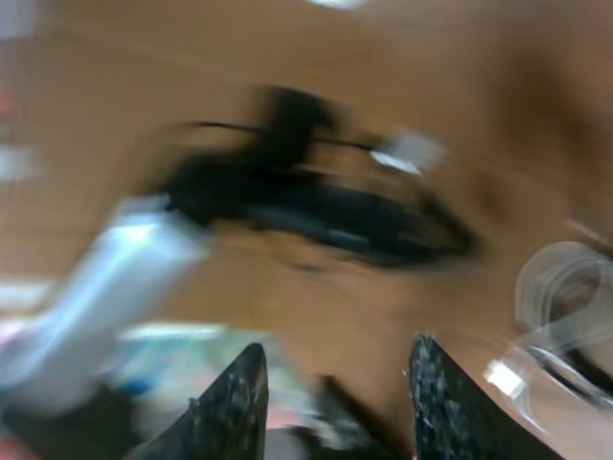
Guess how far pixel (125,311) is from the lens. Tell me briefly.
In this image, the depth of pixel (125,311) is roughly 13.1 inches.

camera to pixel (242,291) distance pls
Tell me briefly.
Pixel (242,291) lies at roughly 40.9 inches from the camera.

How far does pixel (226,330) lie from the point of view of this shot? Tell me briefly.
Pixel (226,330) has a depth from the camera of 41.3 inches.

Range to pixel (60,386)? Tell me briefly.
Looking through the camera, pixel (60,386) is about 12.9 inches away.

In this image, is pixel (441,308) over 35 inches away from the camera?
No

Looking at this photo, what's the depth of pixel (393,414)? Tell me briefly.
Pixel (393,414) appears at a camera distance of 22.1 inches.

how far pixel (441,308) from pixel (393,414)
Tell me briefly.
Taking depth into account, pixel (441,308) and pixel (393,414) are 6.7 inches apart.

